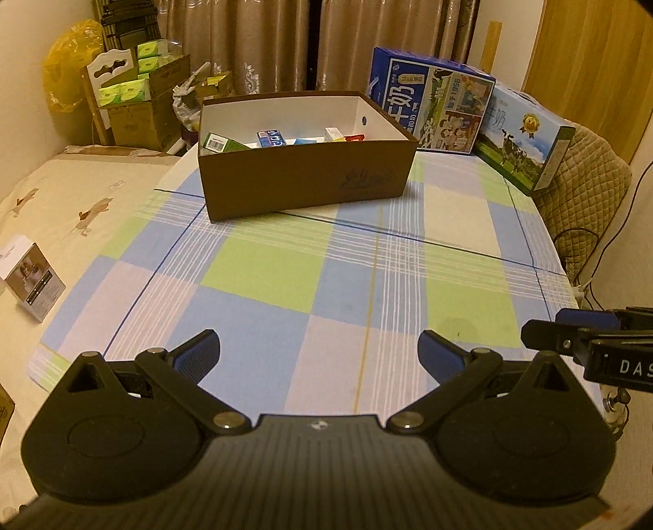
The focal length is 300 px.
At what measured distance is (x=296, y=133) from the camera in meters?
0.632

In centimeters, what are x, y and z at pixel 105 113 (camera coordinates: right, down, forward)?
(-100.2, -68.1, 104.4)

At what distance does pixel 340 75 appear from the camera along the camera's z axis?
56.83 inches

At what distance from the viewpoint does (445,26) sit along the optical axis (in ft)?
3.411

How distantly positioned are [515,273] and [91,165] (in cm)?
155.4

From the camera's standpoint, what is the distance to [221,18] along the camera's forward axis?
1263 mm

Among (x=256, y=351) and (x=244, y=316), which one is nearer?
(x=256, y=351)

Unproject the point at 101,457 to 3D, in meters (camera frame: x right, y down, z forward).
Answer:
(-0.043, 0.039, 0.038)

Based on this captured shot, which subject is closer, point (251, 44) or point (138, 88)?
point (138, 88)

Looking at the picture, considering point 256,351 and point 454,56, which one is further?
point 454,56

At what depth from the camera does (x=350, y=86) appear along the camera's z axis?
1.488m

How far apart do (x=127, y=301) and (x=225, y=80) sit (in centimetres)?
111.1

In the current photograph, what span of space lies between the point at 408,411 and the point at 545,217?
3.197 feet

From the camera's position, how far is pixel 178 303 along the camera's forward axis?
0.346 metres

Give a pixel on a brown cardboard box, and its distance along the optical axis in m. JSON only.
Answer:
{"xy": [306, 179], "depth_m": 0.444}

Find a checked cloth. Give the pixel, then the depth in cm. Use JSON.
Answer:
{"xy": [327, 277], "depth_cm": 39.7}

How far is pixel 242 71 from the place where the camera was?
61.27 inches

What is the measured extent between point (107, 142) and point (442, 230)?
4.877 ft

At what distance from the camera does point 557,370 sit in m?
0.066
